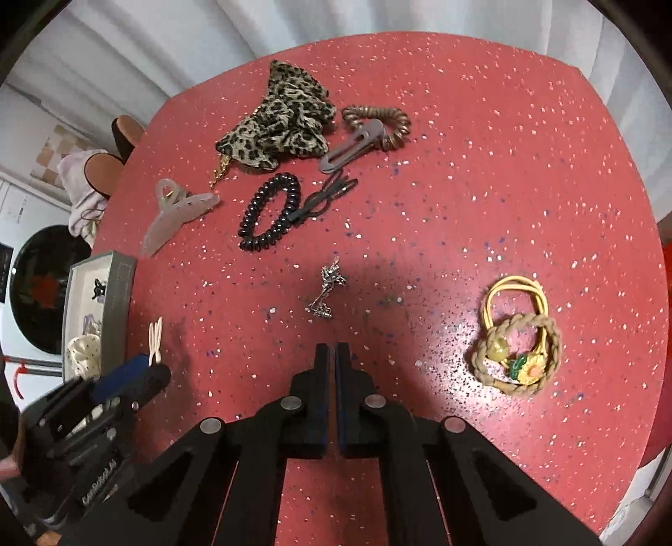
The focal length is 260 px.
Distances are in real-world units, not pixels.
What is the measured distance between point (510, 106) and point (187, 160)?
351 millimetres

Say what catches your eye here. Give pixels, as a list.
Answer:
- small silver chain [328, 290]

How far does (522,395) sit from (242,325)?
19.0 cm

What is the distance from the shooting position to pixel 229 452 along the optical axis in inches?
2.51

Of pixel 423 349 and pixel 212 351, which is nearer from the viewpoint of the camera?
pixel 423 349

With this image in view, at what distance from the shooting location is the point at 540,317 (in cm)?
10.7

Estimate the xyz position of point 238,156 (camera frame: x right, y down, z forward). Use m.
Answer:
(-0.073, -0.105, 0.181)

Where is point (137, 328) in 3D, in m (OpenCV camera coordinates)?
(-0.204, 0.044, 0.217)

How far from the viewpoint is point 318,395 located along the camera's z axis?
0.279ft

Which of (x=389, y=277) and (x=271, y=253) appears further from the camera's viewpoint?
(x=271, y=253)

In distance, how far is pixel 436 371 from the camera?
0.131 meters

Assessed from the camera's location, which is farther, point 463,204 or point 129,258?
point 129,258

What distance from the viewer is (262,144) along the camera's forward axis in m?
0.167

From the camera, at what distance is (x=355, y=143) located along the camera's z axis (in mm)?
166

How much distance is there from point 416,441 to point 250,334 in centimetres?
13.7

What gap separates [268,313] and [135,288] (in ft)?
0.615

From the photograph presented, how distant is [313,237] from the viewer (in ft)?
0.564

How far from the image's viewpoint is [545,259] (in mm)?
121
